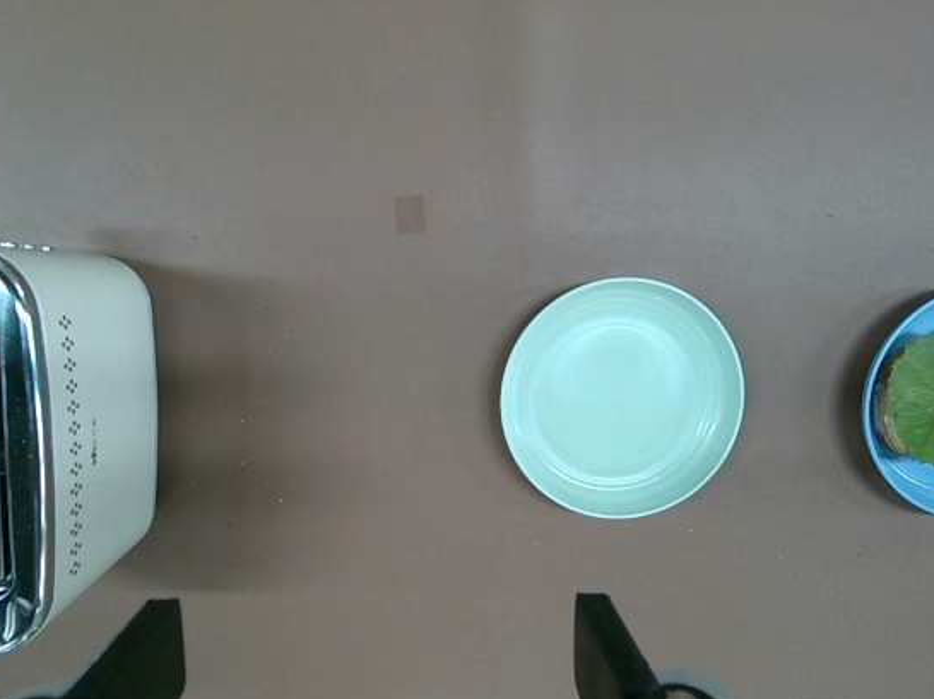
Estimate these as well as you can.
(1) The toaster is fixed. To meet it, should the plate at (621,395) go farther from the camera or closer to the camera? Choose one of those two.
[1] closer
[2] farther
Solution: [1]
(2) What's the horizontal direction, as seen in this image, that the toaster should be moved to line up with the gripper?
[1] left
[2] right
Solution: [2]
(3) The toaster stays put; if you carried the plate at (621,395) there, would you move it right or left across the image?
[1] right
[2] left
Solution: [2]
